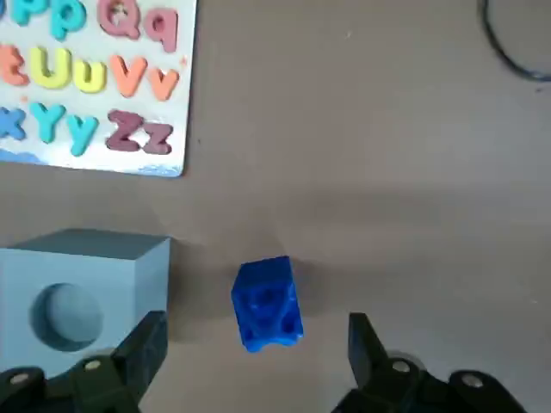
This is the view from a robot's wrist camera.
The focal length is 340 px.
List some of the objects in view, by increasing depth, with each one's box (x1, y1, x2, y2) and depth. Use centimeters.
blue plastic block: [0, 230, 170, 377]; 23.5 cm
blue plastic block: [232, 256, 304, 353]; 23.7 cm
alphabet puzzle board: [0, 0, 196, 176]; 27.7 cm

